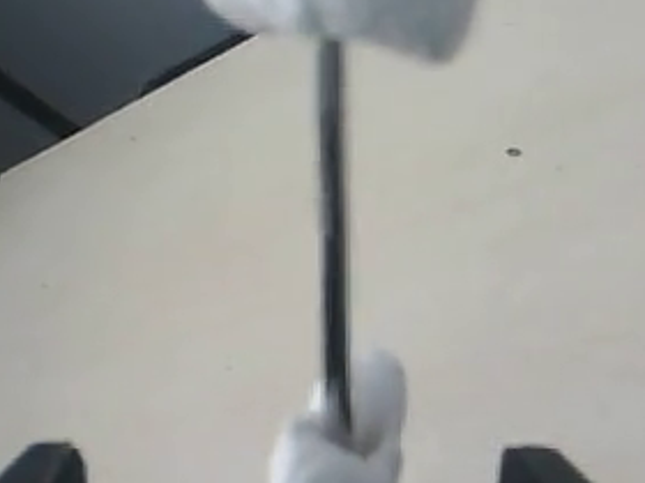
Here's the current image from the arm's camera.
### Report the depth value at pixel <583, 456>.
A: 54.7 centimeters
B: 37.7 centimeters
B

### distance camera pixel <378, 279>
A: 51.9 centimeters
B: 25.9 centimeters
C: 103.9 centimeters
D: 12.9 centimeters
A

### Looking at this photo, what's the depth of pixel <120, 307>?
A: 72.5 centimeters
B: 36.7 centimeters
A

